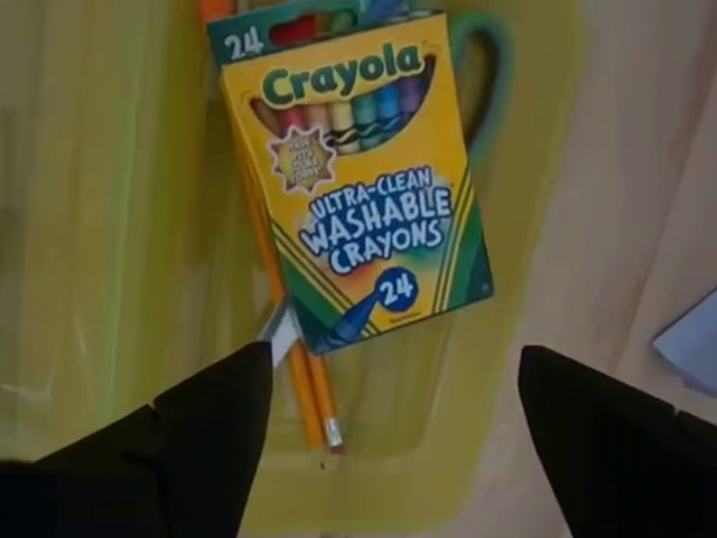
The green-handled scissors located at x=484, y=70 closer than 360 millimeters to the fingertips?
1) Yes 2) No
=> 1
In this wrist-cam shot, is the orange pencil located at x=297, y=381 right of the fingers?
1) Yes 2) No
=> 2
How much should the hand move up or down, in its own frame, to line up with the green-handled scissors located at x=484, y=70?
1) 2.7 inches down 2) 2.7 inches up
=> 2
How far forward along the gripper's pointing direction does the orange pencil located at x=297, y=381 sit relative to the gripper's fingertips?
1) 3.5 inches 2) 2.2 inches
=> 1
